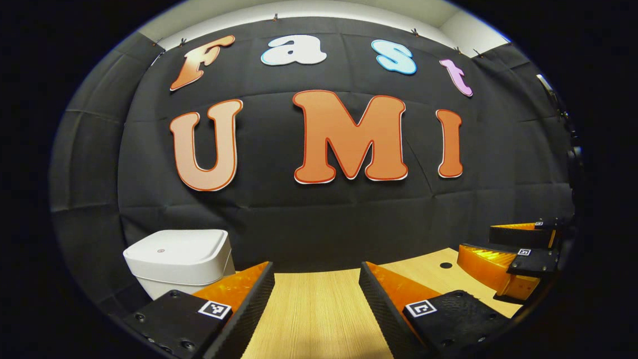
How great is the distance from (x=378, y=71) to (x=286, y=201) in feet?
1.888

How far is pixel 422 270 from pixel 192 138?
3.081ft

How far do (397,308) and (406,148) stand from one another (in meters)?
0.544

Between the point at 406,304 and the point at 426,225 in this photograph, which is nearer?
the point at 406,304

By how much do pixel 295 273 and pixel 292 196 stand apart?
31.4 cm

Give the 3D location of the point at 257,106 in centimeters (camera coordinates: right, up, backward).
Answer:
(-18.1, 25.0, -47.6)

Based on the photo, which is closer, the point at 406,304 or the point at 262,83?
the point at 406,304

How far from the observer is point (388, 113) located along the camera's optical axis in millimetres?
486

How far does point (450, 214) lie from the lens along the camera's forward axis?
1.796 feet

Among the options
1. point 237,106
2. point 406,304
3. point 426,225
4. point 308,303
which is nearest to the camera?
point 406,304

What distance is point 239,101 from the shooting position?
0.465 meters

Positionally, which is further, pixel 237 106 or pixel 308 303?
pixel 237 106

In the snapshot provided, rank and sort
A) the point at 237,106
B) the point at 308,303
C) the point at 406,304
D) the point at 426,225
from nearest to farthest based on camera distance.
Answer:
the point at 406,304 → the point at 308,303 → the point at 237,106 → the point at 426,225

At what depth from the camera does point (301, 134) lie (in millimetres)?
488

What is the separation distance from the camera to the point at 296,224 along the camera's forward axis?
1.702 ft

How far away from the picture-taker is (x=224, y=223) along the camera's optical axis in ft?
1.664

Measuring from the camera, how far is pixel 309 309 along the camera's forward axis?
34.9cm

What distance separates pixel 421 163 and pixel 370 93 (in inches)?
12.04

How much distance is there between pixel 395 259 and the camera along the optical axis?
56.7 centimetres

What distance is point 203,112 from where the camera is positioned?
1.539 feet

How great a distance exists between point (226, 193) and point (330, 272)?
45.2 centimetres

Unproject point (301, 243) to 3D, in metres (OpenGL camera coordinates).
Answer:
(-0.054, -0.228, -0.530)

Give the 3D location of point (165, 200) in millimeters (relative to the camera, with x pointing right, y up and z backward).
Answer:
(-528, -74, -445)
